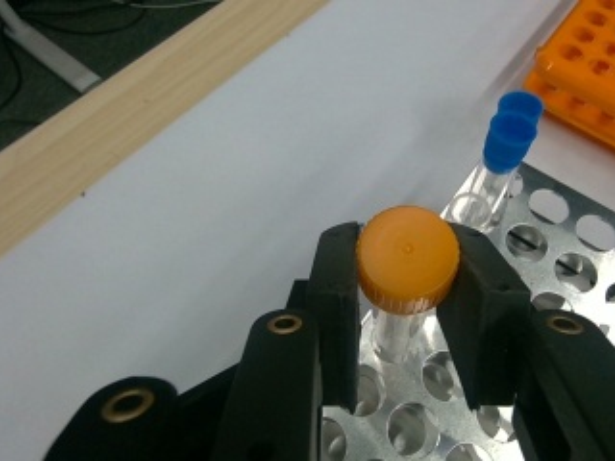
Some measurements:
Question: Is the breadth of the orange cap at (408, 254) smaller than 9.4 millimeters? True or false?
Answer: false

